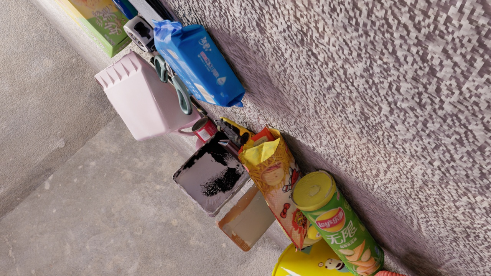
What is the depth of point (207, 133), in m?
0.88
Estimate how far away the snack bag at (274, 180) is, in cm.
59.3
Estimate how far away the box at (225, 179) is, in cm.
82.8
